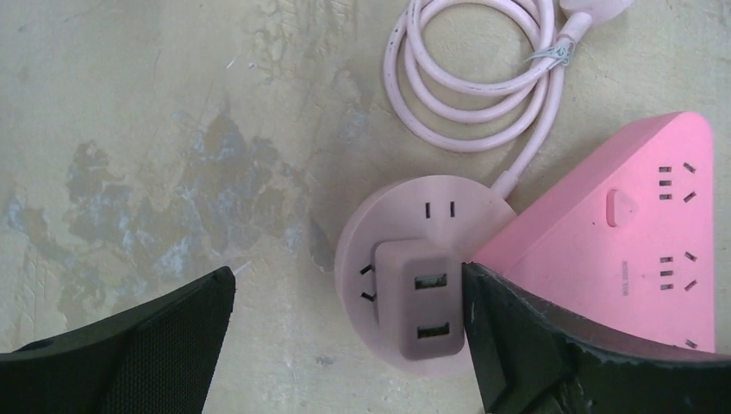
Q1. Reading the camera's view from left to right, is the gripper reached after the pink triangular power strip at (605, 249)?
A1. no

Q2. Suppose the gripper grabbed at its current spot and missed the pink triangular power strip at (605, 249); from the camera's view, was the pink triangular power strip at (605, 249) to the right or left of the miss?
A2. right

